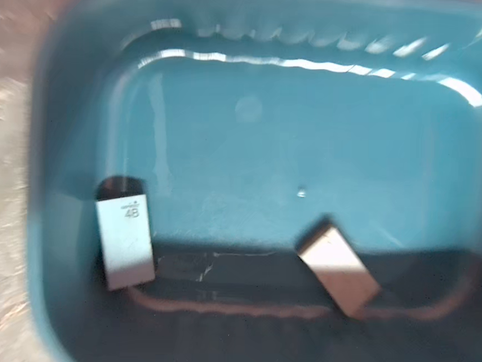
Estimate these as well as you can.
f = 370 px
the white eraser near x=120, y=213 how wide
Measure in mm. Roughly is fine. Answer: approximately 25 mm
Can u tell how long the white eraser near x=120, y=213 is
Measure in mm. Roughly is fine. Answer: approximately 44 mm
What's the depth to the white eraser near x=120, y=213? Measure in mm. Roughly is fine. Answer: approximately 194 mm
